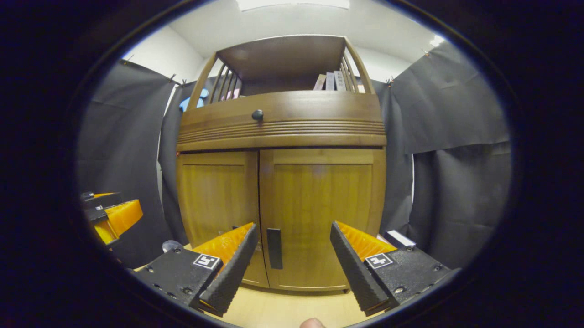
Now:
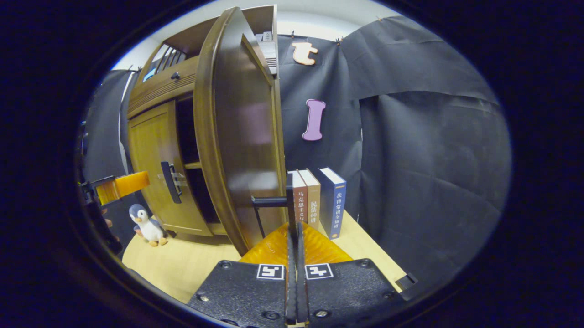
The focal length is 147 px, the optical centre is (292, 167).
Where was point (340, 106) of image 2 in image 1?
[395, 161]
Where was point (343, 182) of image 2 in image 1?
[413, 244]
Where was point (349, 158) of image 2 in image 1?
[398, 213]
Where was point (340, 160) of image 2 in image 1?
[389, 216]
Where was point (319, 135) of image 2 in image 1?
hidden
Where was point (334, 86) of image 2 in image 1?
[390, 138]
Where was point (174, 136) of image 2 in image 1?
[253, 199]
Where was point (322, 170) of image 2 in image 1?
[390, 233]
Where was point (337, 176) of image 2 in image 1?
[406, 238]
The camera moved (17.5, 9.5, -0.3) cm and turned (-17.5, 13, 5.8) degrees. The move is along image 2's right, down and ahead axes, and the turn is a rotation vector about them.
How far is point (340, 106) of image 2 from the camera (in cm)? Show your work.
Match in image 1: (395, 161)
Lens distortion: too large to triangulate
Estimated depth ≈ 98.3 cm
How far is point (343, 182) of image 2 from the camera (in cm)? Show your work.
Match in image 1: (413, 244)
Lens distortion: too large to triangulate
Estimated depth ≈ 42.6 cm
